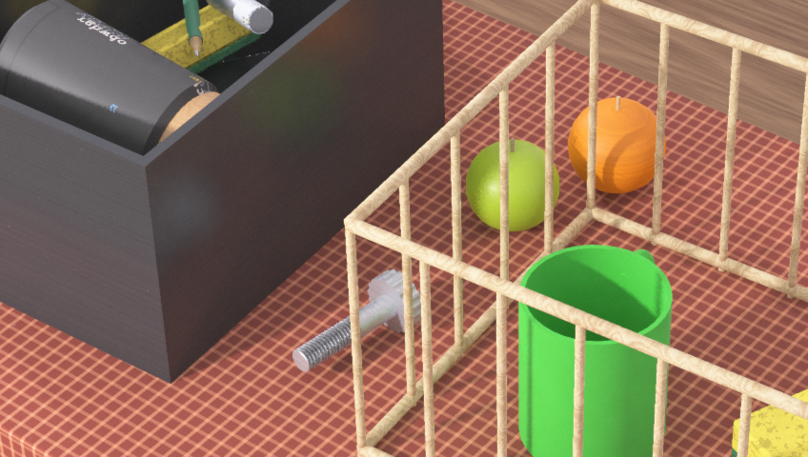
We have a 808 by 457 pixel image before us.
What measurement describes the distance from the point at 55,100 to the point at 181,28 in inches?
6.53

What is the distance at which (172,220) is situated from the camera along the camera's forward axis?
1.499m

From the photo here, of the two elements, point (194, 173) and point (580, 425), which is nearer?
point (580, 425)

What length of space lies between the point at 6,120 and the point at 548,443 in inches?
14.73

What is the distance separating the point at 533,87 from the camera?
1790 mm

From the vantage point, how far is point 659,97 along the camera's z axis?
1576 mm

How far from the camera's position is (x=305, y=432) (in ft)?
5.005

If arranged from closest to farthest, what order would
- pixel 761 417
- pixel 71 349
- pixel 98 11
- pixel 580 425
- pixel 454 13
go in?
pixel 580 425, pixel 761 417, pixel 71 349, pixel 98 11, pixel 454 13

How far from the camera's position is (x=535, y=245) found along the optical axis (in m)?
1.656

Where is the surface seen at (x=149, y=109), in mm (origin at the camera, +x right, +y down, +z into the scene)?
(-153, -71, 1525)

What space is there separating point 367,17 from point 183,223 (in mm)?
194

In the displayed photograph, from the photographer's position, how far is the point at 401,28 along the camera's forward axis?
1.645 metres

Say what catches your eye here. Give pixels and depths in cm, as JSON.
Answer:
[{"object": "mug", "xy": [609, 365], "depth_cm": 143.2}]

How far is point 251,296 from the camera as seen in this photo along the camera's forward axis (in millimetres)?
1606

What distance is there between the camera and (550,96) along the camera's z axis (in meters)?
1.555

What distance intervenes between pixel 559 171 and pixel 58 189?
1.209 feet

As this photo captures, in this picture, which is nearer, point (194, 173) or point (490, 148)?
point (194, 173)

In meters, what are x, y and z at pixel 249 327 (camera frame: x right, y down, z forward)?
(-0.098, 0.062, 1.601)
